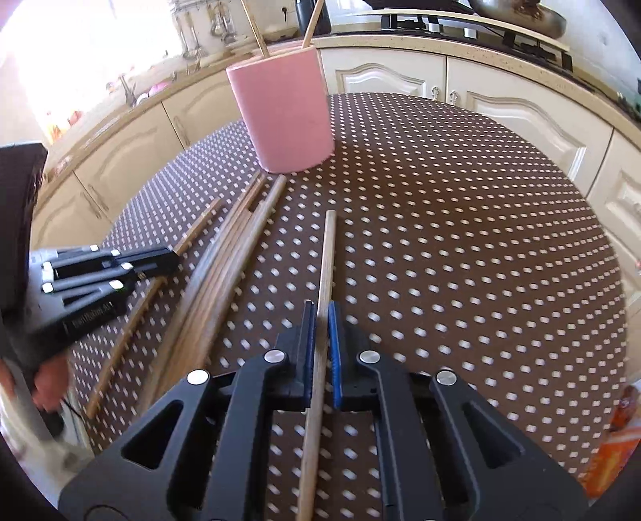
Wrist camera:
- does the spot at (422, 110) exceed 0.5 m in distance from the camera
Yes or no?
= no
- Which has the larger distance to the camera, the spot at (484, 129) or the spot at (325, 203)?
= spot at (484, 129)
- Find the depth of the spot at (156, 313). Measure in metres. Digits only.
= 0.152
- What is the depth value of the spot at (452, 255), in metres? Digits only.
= 0.141
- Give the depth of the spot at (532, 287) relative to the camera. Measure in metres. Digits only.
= 0.114
